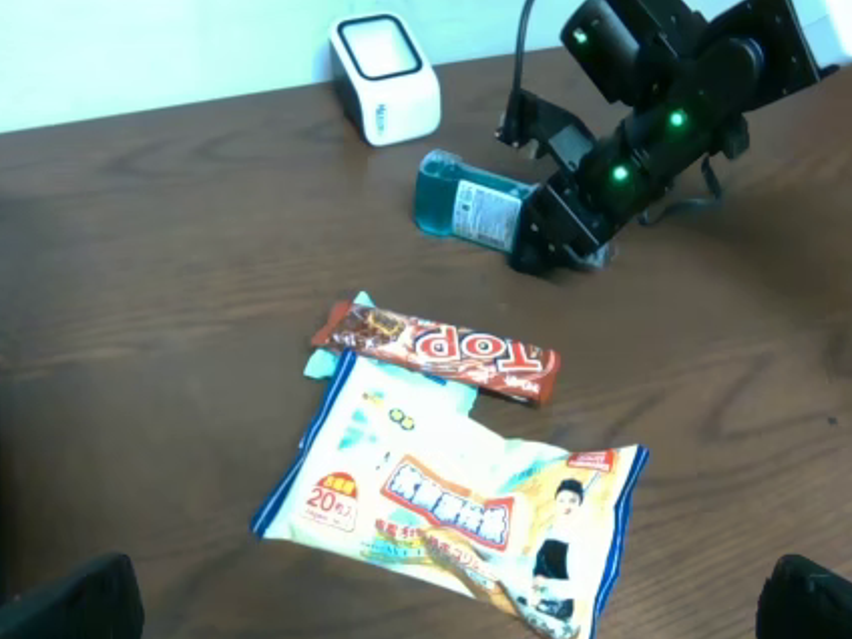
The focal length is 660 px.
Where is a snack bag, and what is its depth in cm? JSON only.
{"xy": [487, 513], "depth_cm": 39.9}
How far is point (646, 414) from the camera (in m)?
0.50
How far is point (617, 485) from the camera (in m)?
0.40
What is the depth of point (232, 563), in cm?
40.5
